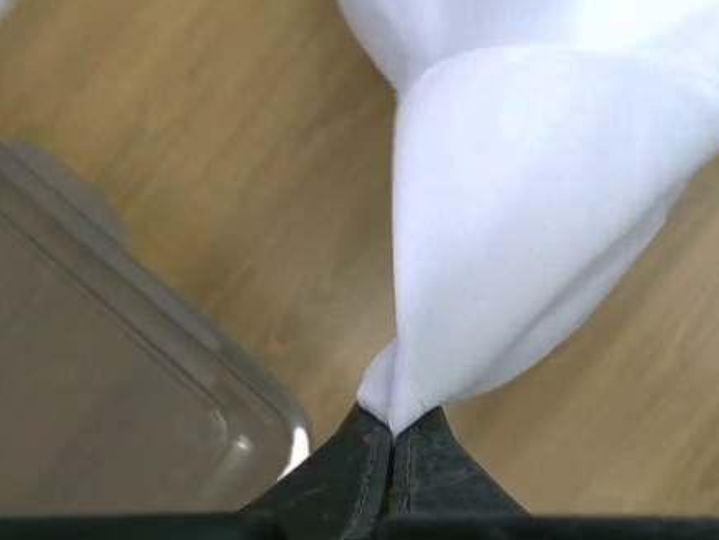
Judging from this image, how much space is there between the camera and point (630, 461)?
1.318 ft

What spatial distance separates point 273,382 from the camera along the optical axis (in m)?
0.356

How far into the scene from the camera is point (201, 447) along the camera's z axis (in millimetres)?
444

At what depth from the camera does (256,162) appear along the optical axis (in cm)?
46.0

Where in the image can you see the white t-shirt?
[540,198]

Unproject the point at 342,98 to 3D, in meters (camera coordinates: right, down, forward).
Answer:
(-0.010, -0.115, 0.455)

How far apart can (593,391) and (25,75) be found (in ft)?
1.474

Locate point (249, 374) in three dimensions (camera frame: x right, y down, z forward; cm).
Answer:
(-5.9, 5.7, 35.8)

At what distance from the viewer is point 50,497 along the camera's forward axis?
455 millimetres

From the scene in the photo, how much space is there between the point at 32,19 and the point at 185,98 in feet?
0.413

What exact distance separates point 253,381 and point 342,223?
0.446ft

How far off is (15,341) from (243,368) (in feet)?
0.676

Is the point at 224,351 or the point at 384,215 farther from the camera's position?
the point at 384,215

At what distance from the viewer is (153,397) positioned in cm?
45.2

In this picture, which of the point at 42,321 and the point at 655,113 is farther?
the point at 42,321

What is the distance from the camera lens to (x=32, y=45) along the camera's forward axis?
0.493 metres

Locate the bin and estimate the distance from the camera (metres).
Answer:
(58,379), 0.463 metres

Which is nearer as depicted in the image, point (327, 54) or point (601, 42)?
point (601, 42)

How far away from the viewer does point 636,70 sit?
201mm
